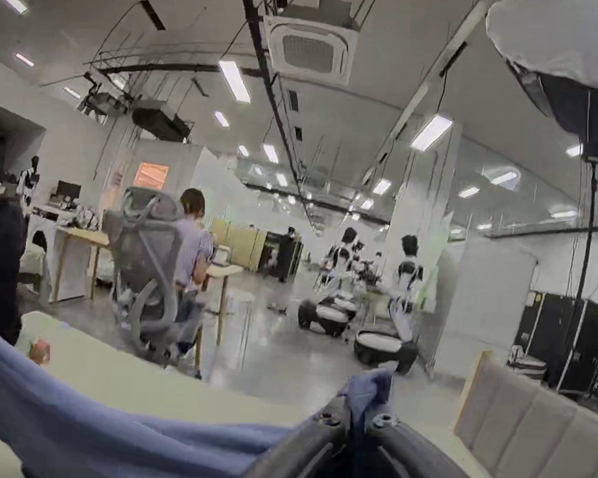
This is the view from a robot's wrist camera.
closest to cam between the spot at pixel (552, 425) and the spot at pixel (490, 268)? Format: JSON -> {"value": "spot at pixel (552, 425)"}
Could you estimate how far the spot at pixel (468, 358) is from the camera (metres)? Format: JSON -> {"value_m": 2.38}
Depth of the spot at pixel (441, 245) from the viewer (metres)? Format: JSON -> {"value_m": 2.62}
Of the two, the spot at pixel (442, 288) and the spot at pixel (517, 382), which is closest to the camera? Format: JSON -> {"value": "spot at pixel (517, 382)"}
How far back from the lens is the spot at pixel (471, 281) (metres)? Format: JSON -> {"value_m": 2.49}
